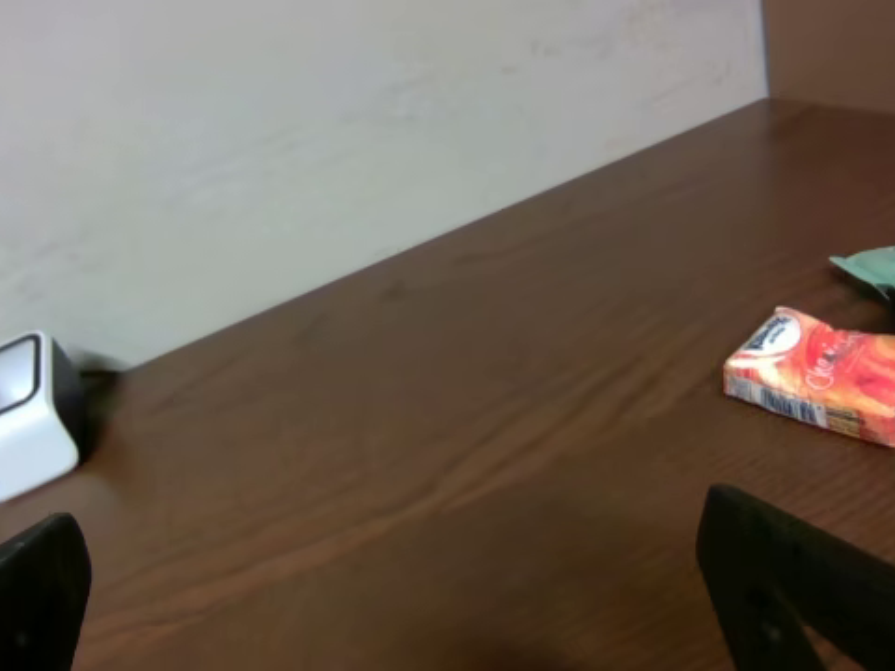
Give the along-axis distance from the fingertip plane to the packet at (843, 381). Tell me briefly.
16.7 centimetres.
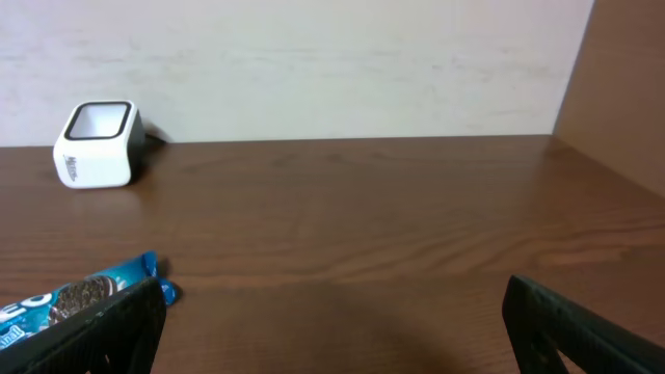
Give the along-axis distance from the fingertip plane to the white barcode scanner at (98, 149). Tell me briefly.
32.2 centimetres.
